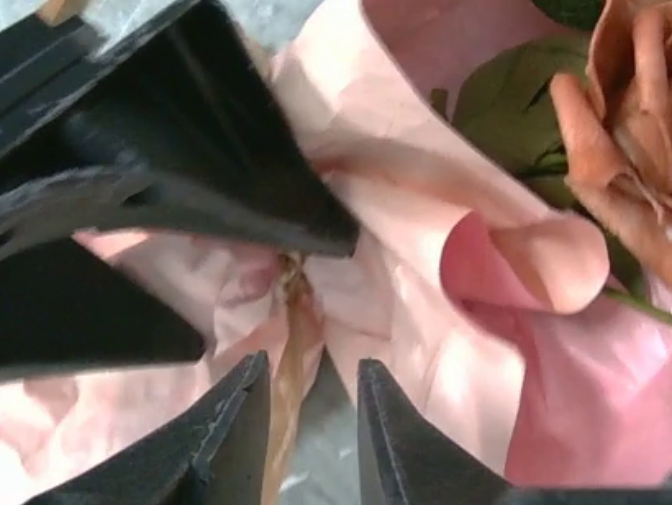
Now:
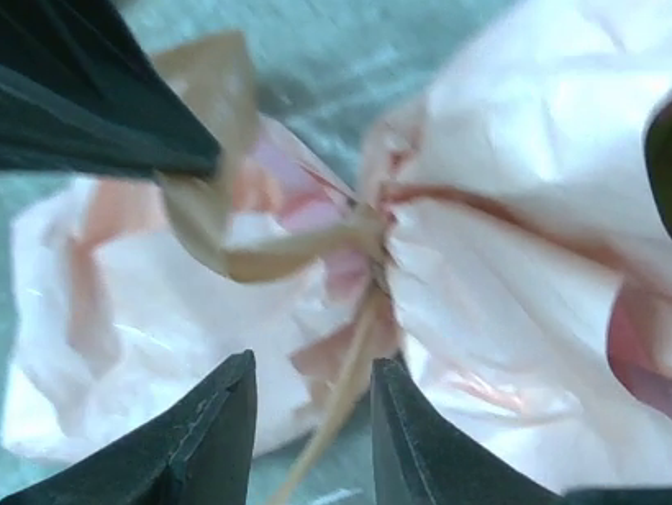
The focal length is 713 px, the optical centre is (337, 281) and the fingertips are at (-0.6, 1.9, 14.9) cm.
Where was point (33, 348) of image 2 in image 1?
out of view
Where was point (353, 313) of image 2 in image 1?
[270, 310]
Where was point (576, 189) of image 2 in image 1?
[403, 120]
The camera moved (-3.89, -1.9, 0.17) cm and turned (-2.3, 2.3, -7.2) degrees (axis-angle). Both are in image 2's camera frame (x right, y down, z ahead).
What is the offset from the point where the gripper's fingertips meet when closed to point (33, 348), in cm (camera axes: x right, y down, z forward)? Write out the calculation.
Same point in image 1: out of view, so can't triangulate
Estimated depth ≈ 27.6 cm
Right of the camera = (x - centre x) × depth / focal length = (33 - 337) × 27.6 / 713 = -11.8 cm
Down from the camera = (y - centre y) × depth / focal length = (348 - 281) × 27.6 / 713 = 2.6 cm
From the fingertips = (right, down, depth) - fingertips = (-11.8, 2.6, 27.6) - (-0.6, 1.9, 14.9) = (-11.2, 0.7, 12.7) cm
Between the fingers? no
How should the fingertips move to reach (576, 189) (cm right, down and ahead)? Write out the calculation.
Same point in image 1: (403, 120)
Lens distortion: small
Without the rotation = (403, 120) rotated by (2.3, -2.3, 7.2) degrees = (396, 98)
Disparity in x = 396 - 576 = -180 px
Pixels from centre = 396 - 337 = 59 px
Depth = (focal length × move right - pixels from centre × move ahead) / disparity = (713 × (-3.89) - 59 × 0.17) / (-180) = (-2773.57 - 10.03) / (-180) = -2783.6 / (-180) = 15.5 cm
Right of the camera = (x - centre x) × depth / focal length = (576 - 337) × 15.5 / 713 = 5.2 cm
Down from the camera = (y - centre y) × depth / focal length = (189 - 281) × 15.5 / 713 = -2.0 cm
From the fingertips = (right, down, depth) - fingertips = (5.2, -2.0, 15.5) - (-0.6, 1.9, 14.9) = (5.8, -3.9, 0.6) cm
Between the fingers? no
